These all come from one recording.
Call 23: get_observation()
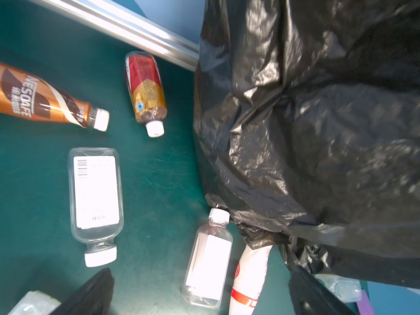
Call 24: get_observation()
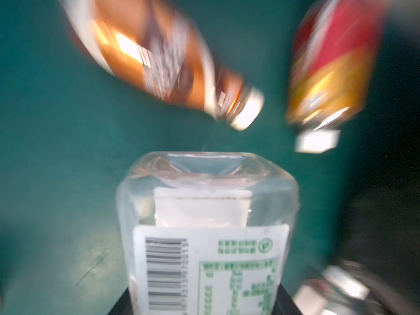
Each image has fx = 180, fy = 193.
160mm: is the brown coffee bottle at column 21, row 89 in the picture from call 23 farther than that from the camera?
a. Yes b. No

a. Yes

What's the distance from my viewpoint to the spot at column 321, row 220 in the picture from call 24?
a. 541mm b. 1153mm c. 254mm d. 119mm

c. 254mm

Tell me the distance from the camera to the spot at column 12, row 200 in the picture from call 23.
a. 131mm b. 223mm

b. 223mm

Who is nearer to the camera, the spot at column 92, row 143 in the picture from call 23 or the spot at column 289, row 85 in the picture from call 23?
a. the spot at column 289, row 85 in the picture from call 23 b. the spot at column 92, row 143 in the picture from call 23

a. the spot at column 289, row 85 in the picture from call 23

